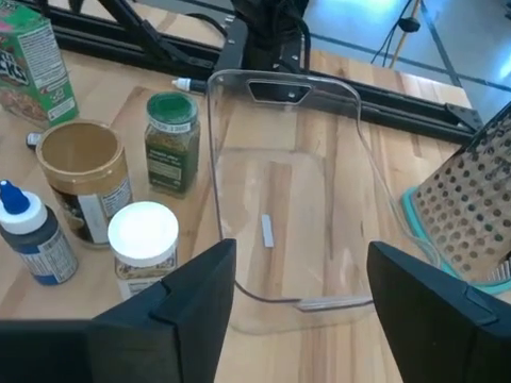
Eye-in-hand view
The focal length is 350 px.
Please work out how wide the white lid at (143, 225) is.
(A) 78 millimetres
(B) 44 millimetres
-> (B) 44 millimetres
What depth does the camera see the white lid at (143, 225) at?
(A) 117 millimetres
(B) 232 millimetres
(C) 30 millimetres
(D) 59 millimetres
-> (B) 232 millimetres
Tell me the distance between the camera and the green packet at (7, 31).
(A) 310 millimetres
(B) 181 millimetres
(C) 105 millimetres
-> (A) 310 millimetres
